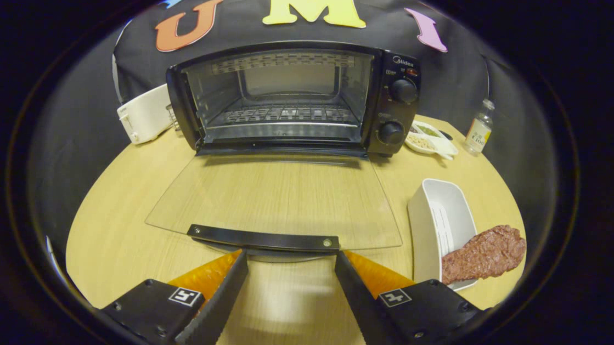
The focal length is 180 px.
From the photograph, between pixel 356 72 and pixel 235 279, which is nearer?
pixel 235 279

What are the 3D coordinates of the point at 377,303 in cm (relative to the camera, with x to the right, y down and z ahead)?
(3.8, 7.4, 5.9)

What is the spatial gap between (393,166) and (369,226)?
14.5 cm

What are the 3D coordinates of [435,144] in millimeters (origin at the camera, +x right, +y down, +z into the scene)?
(290, -79, 312)

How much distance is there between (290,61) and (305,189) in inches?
9.47

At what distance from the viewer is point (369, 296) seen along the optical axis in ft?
0.22

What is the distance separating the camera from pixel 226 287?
76mm

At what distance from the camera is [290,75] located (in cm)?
36.7

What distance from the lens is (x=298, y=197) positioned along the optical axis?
0.21 m

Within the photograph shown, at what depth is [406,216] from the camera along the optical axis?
0.18 metres

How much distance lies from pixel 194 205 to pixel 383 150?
280mm

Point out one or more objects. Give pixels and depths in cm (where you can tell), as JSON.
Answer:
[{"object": "meat", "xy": [484, 253]}, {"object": "toaster oven", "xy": [290, 98], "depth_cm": 39.0}, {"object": "white tray", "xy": [440, 218], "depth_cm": 16.8}, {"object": "door handle", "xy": [263, 239], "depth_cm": 13.8}, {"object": "table", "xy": [119, 227]}]

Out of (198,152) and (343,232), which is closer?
(343,232)

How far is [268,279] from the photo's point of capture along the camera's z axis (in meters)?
0.12

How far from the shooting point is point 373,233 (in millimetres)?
164

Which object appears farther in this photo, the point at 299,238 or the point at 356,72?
the point at 356,72

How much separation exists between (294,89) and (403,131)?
0.30 meters

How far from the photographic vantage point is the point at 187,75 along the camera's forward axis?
0.17m
